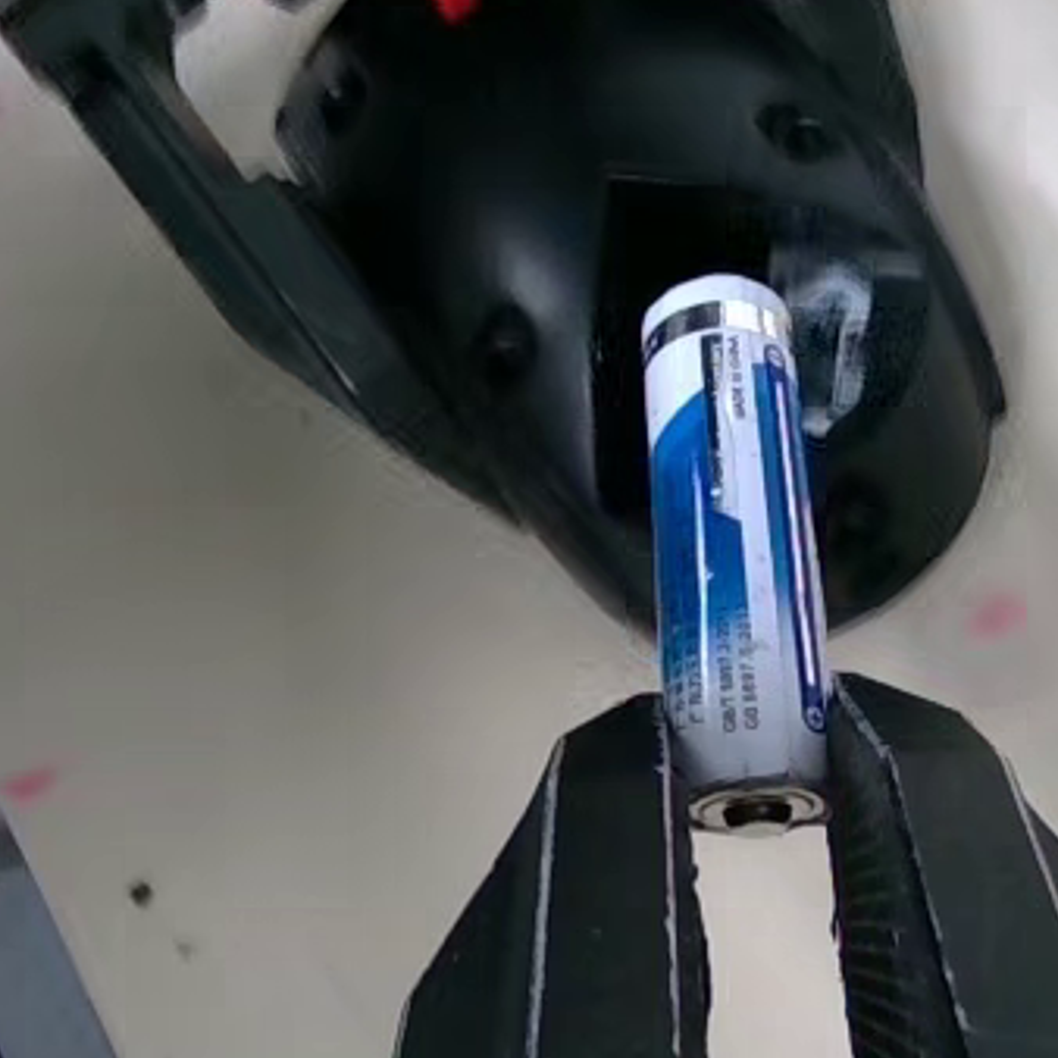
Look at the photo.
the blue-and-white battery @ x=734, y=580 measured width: 1.3 centimeters
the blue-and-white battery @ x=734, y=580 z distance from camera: 9.7 centimeters
